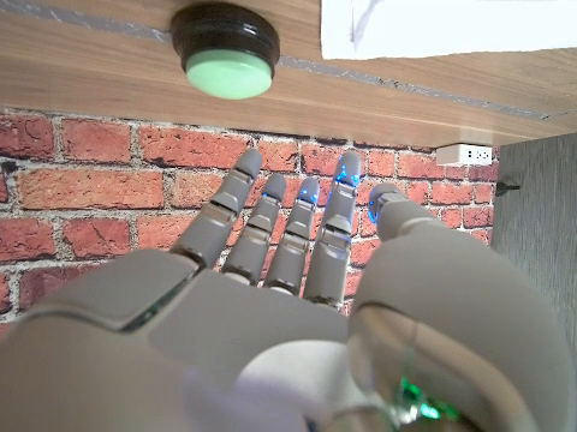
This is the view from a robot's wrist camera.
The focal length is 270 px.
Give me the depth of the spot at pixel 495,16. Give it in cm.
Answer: 19.7 cm
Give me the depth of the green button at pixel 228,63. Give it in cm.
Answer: 21.1 cm
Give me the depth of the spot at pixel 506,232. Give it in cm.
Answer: 162.2 cm
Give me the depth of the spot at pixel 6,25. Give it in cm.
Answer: 21.9 cm
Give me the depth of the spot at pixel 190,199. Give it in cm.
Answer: 48.8 cm
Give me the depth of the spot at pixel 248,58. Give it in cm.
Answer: 21.1 cm
